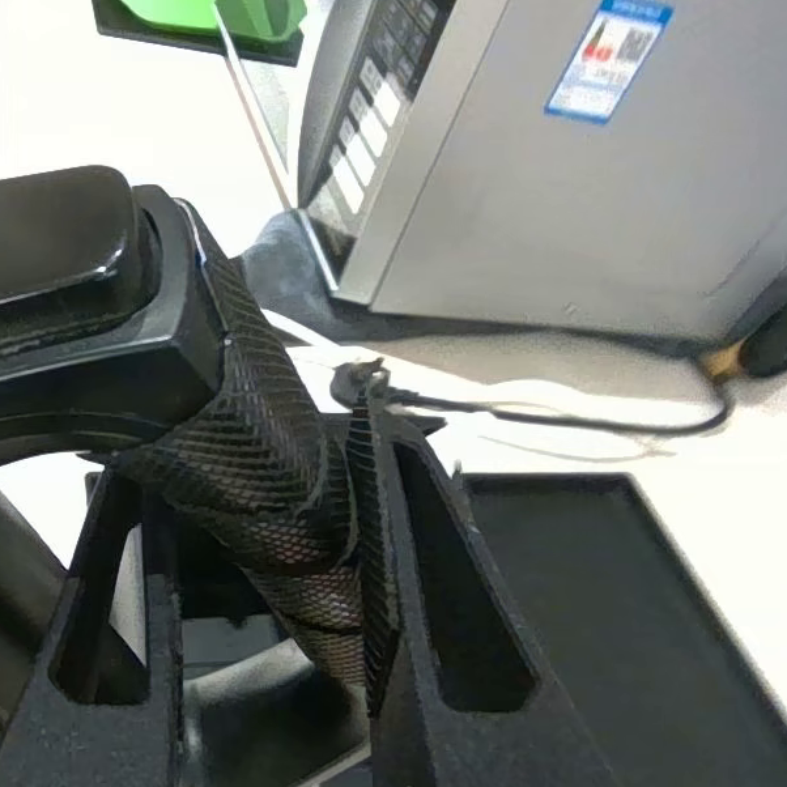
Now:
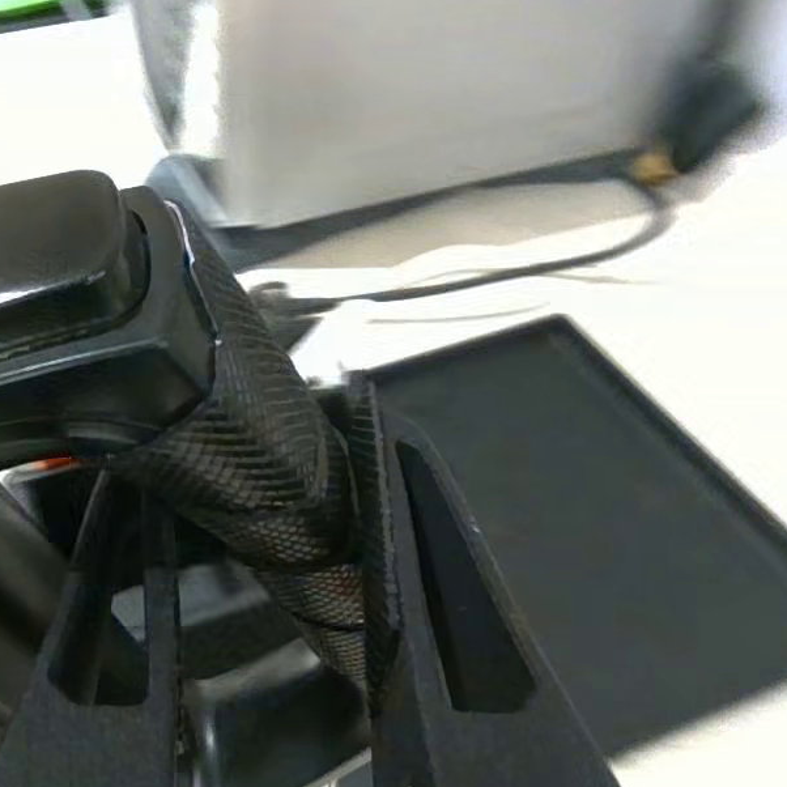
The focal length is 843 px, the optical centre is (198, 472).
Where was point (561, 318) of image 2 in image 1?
[626, 476]
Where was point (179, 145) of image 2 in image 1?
[313, 209]
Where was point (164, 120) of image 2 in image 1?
[303, 180]
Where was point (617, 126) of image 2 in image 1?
[706, 318]
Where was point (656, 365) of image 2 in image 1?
[700, 547]
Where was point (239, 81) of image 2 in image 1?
[404, 172]
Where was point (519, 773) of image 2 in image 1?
on the gripper
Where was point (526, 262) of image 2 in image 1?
[599, 415]
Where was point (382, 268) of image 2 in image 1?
[473, 382]
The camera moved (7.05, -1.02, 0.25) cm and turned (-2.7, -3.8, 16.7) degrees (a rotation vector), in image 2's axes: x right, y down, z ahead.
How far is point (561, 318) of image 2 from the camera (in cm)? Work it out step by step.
In image 1: (626, 476)
Lens distortion: small
Corrected for the turn = (626, 476) rotated by (2.7, 3.8, -16.7) degrees = (677, 300)
Disparity in x = 677 - 561 = 116 px
Pixels from centre = 677 - 198 = 479 px
Depth = (focal length * move right - pixels from centre * move ahead) / disparity = (843 * 7.05 - 479 * 0.25) / 116 = (5943.15 - 119.75) / 116 = 5823.4 / 116 = 50.2 cm
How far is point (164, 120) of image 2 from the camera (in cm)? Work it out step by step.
In image 1: (303, 180)
Lens distortion: small
Corrected for the turn = (303, 180) rotated by (2.7, 3.8, -16.7) degrees = (265, 106)
Disparity in x = 265 - 164 = 101 px
Pixels from centre = 265 - 198 = 67 px
Depth = (focal length * move right - pixels from centre * move ahead) / disparity = (843 * 7.05 - 67 * 0.25) / 101 = (5943.15 - 16.75) / 101 = 5926.4 / 101 = 58.7 cm
